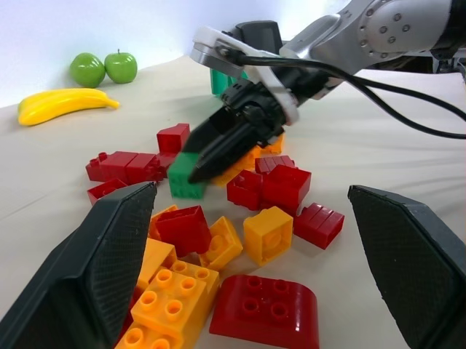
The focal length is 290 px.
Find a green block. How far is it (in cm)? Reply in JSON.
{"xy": [180, 170], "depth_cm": 26.3}
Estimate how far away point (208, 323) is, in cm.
17.1
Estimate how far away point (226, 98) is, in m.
0.261
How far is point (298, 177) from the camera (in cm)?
24.0
